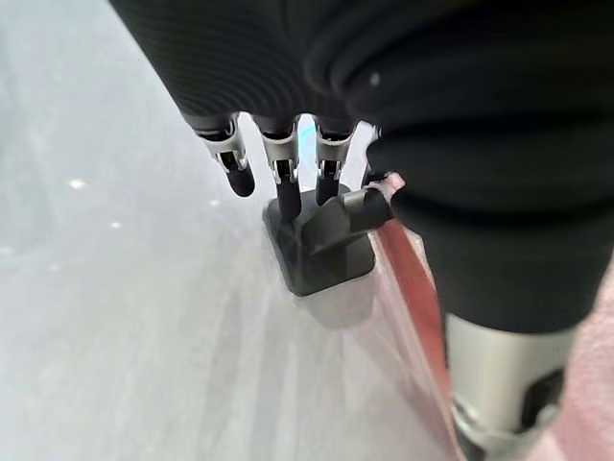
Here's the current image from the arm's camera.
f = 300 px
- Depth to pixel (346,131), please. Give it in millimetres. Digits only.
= 145
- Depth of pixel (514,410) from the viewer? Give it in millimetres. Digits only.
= 65
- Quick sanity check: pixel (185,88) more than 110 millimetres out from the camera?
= no
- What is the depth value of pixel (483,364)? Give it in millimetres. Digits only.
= 61
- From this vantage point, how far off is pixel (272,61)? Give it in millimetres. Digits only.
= 53
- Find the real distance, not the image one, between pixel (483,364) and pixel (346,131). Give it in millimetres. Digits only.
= 118
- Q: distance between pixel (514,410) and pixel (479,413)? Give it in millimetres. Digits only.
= 8
